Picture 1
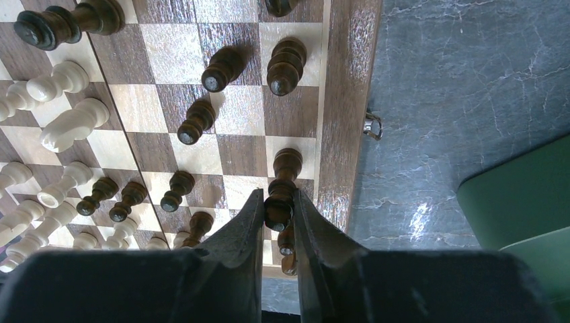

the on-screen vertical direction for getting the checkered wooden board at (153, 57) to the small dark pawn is down
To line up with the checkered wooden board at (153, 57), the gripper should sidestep left.
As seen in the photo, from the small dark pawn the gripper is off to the right.
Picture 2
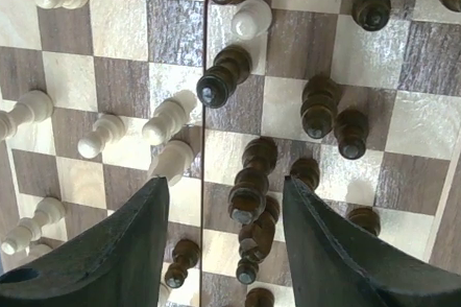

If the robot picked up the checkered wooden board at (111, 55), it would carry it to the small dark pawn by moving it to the right in the frame.
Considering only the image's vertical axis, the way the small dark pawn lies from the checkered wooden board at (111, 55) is down.
